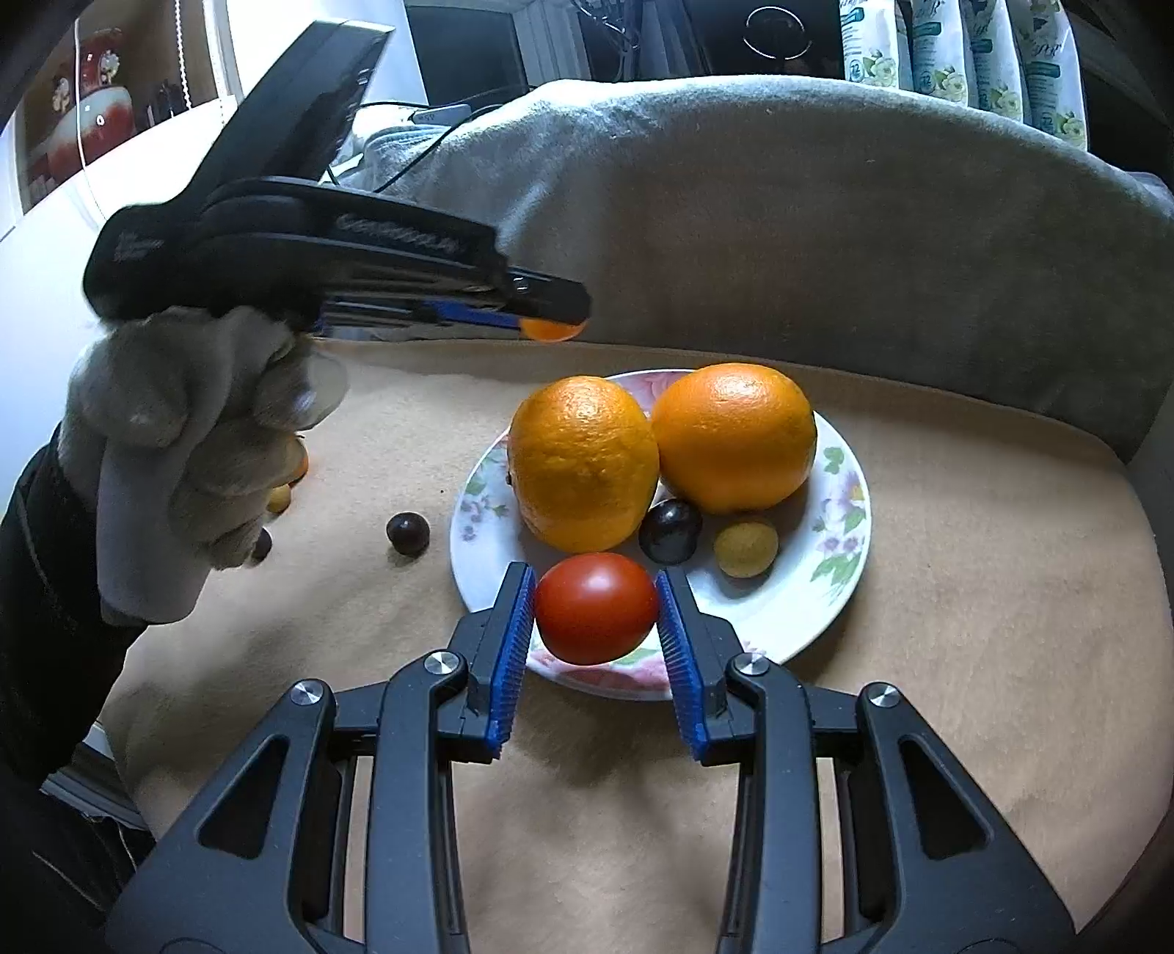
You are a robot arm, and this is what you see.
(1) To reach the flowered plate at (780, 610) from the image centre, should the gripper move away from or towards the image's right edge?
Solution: Towards.
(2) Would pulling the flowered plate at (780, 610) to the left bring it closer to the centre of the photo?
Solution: Yes.
